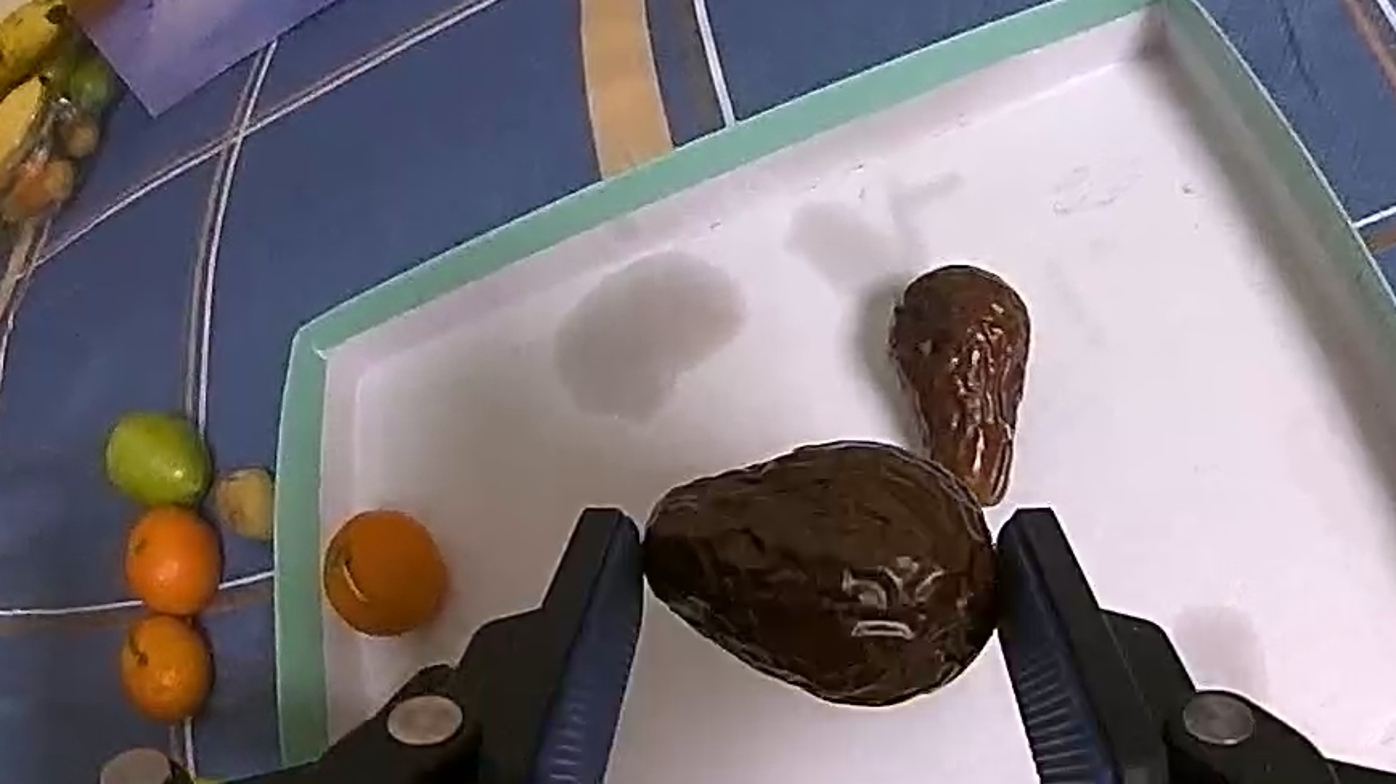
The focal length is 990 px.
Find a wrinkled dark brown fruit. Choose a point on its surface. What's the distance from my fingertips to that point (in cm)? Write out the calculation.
Where the fingertips would meet: at (817, 551), depth ≈ 12.9 cm
Wrinkled dark brown fruit: at (834, 566), depth ≈ 10.7 cm
Ahead = object depth - fingertip depth = 10.7 - 12.9 = -2.2 cm
Right of the fingertips ≈ 0.2 cm
Down from the fingertips ≈ -0.4 cm
Straight-line distance = sqrt(ahead^2 + right^2 + down^2) = sqrt((-2.2)^2 + 0.2^2 + (-0.4)^2) = 2.2 cm
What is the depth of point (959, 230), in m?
0.263
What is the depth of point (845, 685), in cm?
10.9
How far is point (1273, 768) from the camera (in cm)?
6.8
